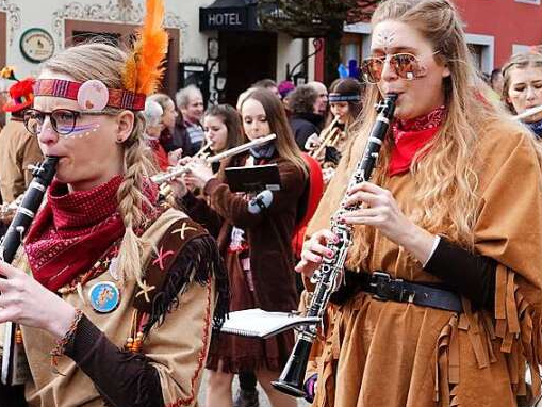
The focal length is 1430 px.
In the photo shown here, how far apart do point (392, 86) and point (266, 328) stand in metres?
0.72

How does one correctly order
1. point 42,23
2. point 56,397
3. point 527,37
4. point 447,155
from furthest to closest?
1. point 527,37
2. point 42,23
3. point 447,155
4. point 56,397

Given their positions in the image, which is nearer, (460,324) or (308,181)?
(460,324)

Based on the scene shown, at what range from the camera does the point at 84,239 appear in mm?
3125

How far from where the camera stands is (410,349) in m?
3.59

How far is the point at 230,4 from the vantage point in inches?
742

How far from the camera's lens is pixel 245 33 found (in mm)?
20261

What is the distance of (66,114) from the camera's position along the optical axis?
315 centimetres

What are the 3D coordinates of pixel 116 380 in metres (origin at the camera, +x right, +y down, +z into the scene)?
(-0.32, 0.36, 2.90)

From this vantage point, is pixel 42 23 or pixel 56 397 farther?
pixel 42 23

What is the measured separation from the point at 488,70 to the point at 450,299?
77.2ft

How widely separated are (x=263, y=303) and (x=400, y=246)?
3686mm

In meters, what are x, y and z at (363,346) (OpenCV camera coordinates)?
(0.24, 0.37, 3.69)

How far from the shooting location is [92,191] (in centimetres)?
313

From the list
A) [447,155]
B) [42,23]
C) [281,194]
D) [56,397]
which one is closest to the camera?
[56,397]

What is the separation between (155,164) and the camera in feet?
10.8

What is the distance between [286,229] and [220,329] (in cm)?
398

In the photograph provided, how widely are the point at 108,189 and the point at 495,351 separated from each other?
3.62 feet

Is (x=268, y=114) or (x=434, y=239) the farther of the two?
(x=268, y=114)

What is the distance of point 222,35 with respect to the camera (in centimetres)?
1966

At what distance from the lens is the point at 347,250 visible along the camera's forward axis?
12.1 ft

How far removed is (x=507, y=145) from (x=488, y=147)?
0.05 m

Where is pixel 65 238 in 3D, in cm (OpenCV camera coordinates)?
(-46, 8, 316)
